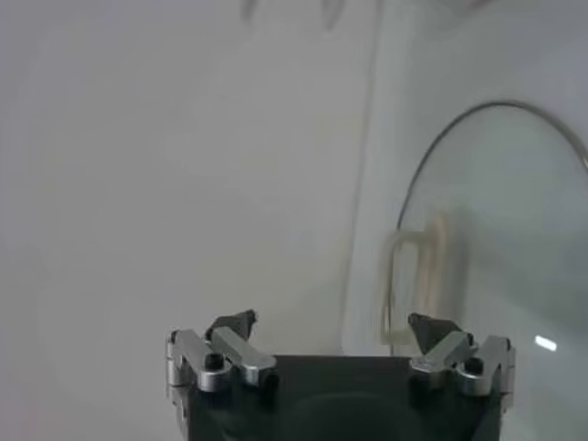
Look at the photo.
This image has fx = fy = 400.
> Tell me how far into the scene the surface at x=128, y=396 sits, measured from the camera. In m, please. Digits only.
0.647
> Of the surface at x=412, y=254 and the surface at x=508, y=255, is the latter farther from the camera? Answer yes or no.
no
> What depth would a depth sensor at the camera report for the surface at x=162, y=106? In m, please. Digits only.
0.600
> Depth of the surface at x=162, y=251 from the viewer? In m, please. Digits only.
0.623
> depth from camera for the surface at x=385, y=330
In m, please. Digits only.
0.451
